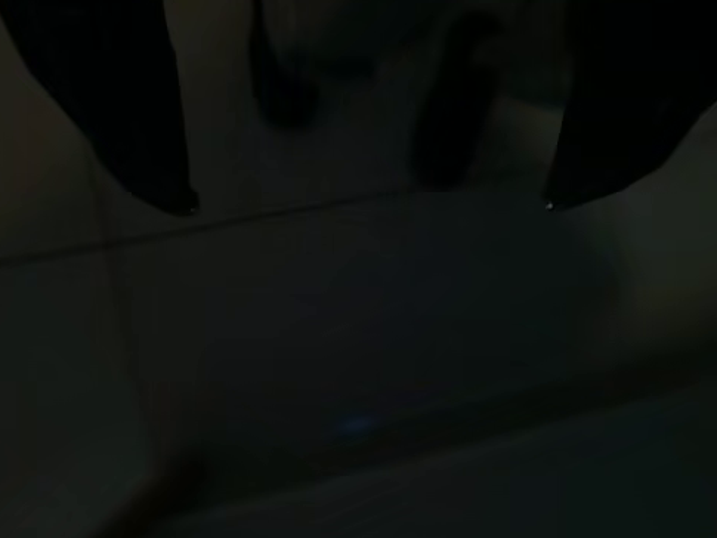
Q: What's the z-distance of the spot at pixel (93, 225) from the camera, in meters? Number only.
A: 0.617
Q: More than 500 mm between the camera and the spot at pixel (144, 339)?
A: yes
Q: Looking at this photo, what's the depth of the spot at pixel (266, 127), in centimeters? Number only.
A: 62.5
